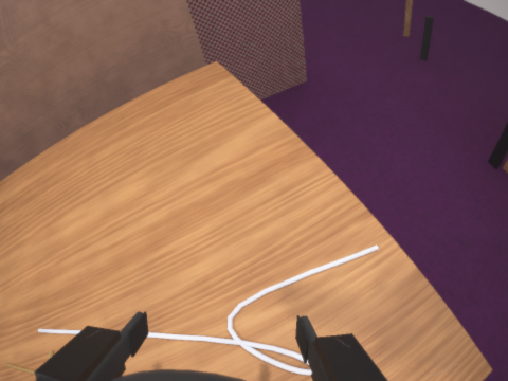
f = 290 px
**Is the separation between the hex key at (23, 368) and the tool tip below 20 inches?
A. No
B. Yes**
B. Yes

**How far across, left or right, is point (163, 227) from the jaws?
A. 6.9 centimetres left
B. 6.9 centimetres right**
A. 6.9 centimetres left

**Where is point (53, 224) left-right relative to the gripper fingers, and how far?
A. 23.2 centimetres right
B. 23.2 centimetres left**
B. 23.2 centimetres left

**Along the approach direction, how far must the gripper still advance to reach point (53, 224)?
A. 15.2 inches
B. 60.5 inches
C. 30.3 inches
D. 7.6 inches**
D. 7.6 inches

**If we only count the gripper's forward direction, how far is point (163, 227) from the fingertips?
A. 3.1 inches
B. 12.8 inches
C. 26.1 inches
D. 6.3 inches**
D. 6.3 inches

